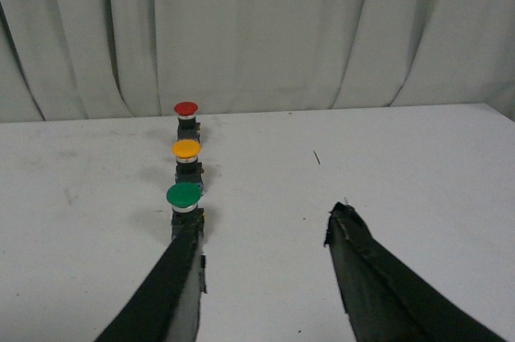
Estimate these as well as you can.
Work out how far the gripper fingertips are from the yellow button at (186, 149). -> around 38.3 centimeters
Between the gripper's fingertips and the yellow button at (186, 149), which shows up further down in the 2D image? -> the gripper's fingertips
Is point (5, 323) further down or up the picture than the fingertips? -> down
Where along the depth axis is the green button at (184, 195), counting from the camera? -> around 40.2 centimeters
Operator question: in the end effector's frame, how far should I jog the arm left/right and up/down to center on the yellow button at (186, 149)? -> left: 5.2 centimeters and down: 18.4 centimeters
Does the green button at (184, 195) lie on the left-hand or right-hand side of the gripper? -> left
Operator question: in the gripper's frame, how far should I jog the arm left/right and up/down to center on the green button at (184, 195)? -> left: 4.6 centimeters and down: 18.7 centimeters
